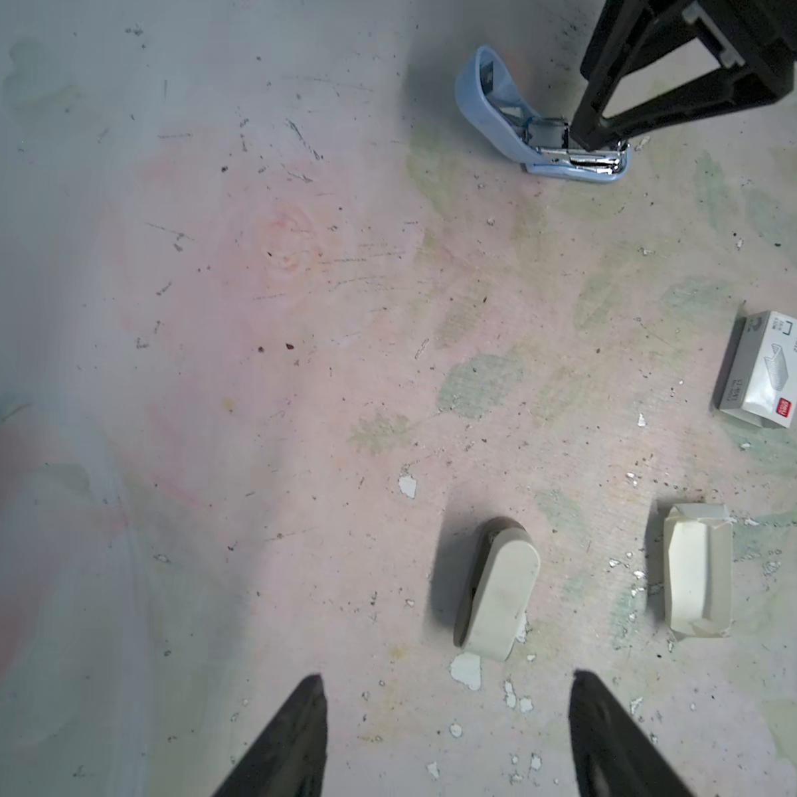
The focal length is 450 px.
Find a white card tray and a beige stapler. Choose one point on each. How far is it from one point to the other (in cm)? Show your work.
White card tray: at (696, 570), depth ~ 25.1 cm
Beige stapler: at (498, 593), depth ~ 21.3 cm
Offset across the image ~ 11.6 cm
Depth offset = 25.1 - 21.3 = 3.8 cm
Straight-line distance = sqrt(offset across the image**2 + depth offset**2) = sqrt(11.6**2 + 3.8**2) = 12.2 cm
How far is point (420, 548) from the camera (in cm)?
24.7
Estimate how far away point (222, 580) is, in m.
0.241
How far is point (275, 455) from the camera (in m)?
0.244
